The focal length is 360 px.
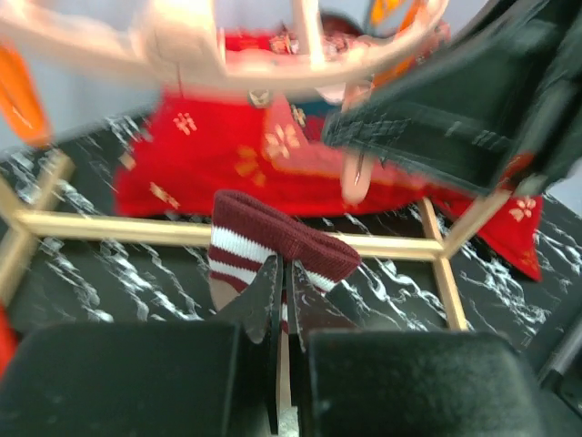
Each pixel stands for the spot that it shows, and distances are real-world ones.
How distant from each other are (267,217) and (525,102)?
0.377 ft

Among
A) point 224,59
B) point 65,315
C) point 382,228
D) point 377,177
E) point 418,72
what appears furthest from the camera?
point 382,228

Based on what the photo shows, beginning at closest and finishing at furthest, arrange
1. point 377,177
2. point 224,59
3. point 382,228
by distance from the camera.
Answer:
point 224,59 → point 377,177 → point 382,228

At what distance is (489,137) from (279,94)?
0.309 ft

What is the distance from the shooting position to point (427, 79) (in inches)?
5.97

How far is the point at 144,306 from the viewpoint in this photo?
45.2 centimetres

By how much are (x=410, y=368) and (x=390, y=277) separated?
0.518 meters

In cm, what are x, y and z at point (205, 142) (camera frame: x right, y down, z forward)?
(-11.3, -10.4, 46.5)

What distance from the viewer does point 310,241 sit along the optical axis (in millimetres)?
144

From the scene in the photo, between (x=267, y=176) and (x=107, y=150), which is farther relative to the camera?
(x=107, y=150)

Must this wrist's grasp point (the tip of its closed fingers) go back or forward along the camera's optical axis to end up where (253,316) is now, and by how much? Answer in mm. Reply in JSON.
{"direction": "back", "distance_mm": 62}

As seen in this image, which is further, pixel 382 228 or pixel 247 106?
pixel 382 228

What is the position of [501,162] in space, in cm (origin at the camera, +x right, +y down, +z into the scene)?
(9.1, -2.6, 15.2)

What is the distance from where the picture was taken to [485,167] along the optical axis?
160 mm

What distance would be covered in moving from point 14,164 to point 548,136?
68.2 cm

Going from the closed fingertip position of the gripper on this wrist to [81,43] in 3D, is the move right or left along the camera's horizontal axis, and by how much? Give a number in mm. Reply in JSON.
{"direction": "left", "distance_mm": 71}

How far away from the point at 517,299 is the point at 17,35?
63.4cm

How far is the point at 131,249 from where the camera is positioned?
495 millimetres

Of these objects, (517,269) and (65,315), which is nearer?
(65,315)

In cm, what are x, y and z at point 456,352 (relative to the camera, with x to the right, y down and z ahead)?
(1.5, 1.2, 3.2)

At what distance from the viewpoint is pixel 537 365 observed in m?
0.035

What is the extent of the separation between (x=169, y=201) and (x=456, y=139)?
1.313ft

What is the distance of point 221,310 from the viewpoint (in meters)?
0.088

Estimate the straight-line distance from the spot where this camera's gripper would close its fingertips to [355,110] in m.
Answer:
0.079

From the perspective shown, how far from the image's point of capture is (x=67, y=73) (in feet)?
1.733

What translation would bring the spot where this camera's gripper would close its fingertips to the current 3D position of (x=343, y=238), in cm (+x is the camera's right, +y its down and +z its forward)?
(7.5, 0.5, 35.9)

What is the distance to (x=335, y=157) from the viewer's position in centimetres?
49.5
